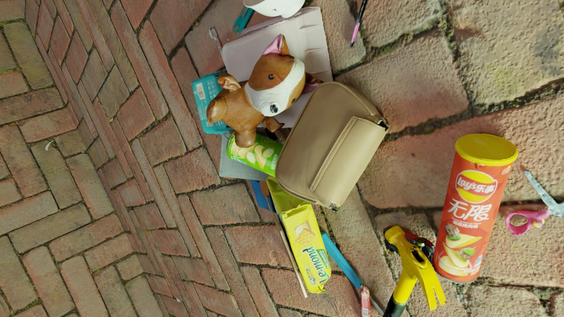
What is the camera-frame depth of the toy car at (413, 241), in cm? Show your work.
Edges: (383, 233), (434, 252)
Physical span parallel to the image plane ≈ 9.4 cm
Span in pixels = √((434 - 383)² + (252 - 233)²) = 54 px
Focal length ≈ 400 px
Distance from the camera = focal length · physical span / span in pixels = 400 · 9.4 / 54 = 69.6 cm
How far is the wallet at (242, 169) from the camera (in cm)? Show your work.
Edges: (219, 175), (268, 175)
Physical span parallel to the image plane ≈ 11.1 cm
Span in pixels = 268 - 219 = 49 px
Distance from the camera = focal length · physical span / span in pixels = 400 · 11.1 / 49 = 90.6 cm
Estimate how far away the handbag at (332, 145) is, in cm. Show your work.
Edges: (360, 93), (299, 198)
Physical span parallel to the image plane ≈ 20.4 cm
Span in pixels = √((360 - 299)² + (198 - 93)²) = 121 px
Distance from the camera = focal length · physical span / span in pixels = 400 · 20.4 / 121 = 67.4 cm
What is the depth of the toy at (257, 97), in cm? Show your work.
Edges: (208, 121), (289, 51)
Physical span parallel to the image plane ≈ 18.6 cm
Span in pixels = √((289 - 208)² + (121 - 51)²) = 107 px
Distance from the camera = focal length · physical span / span in pixels = 400 · 18.6 / 107 = 69.5 cm
